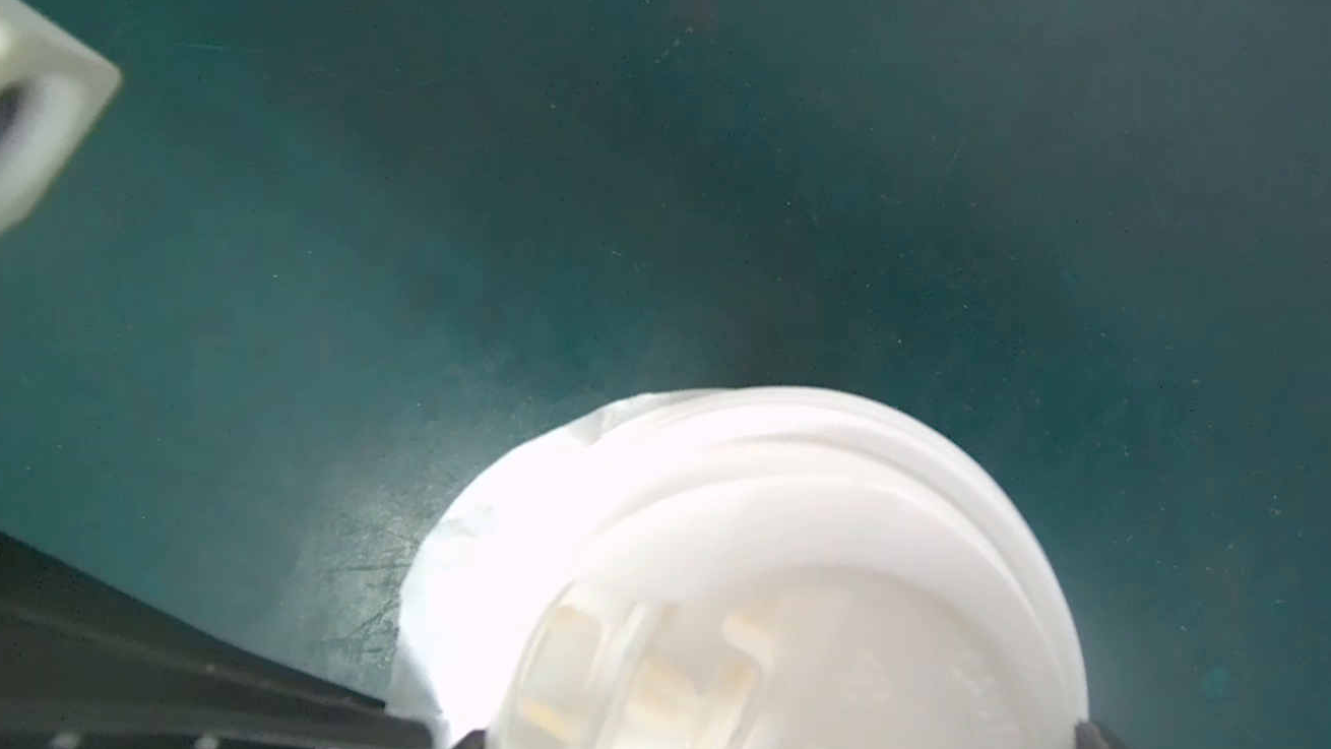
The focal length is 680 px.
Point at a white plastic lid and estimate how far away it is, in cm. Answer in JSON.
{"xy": [781, 733], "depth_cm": 8.9}
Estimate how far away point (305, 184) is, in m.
0.28
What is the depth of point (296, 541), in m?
0.28
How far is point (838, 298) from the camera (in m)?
0.29
